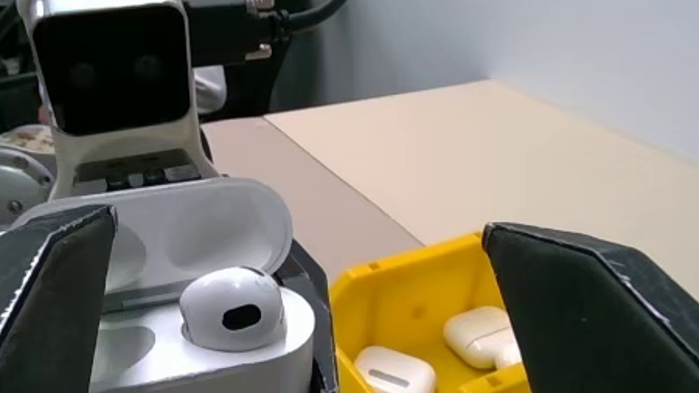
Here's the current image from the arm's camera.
Before I do anything, I need to know how wide the earbud located at column 233, row 306 is.
A gripper closing on the earbud located at column 233, row 306 needs an opening of about 2 cm.

